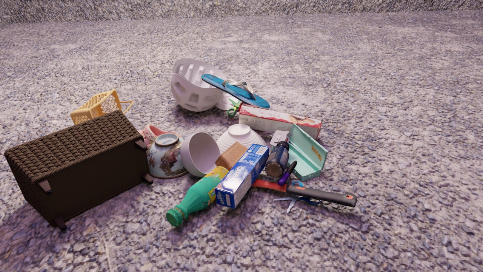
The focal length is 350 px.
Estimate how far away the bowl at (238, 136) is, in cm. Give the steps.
Opposite edges: (216, 143), (260, 135)
Actual size ~ 14.6 cm
Size in pixels = sqrt((260 - 216)**2 + (143 - 135)**2) = 45 px
Depth = focal length * actual size / size in pixels = 350 * 14.6 / 45 = 113.6 cm
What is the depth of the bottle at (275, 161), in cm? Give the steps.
Opposite edges: (286, 142), (270, 176)
Actual size ~ 11.1 cm
Size in pixels = sqrt((286 - 270)**2 + (176 - 142)**2) = 38 px
Depth = focal length * actual size / size in pixels = 350 * 11.1 / 38 = 102.2 cm
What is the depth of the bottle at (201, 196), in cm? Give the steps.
Opposite edges: (169, 222), (228, 170)
Actual size ~ 20.7 cm
Size in pixels = sqrt((228 - 169)**2 + (222 - 170)**2) = 79 px
Depth = focal length * actual size / size in pixels = 350 * 20.7 / 79 = 91.7 cm
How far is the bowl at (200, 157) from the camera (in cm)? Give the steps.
Opposite edges: (200, 132), (200, 177)
Actual size ~ 13.5 cm
Size in pixels = 177 - 132 = 45 px
Depth = focal length * actual size / size in pixels = 350 * 13.5 / 45 = 105.0 cm
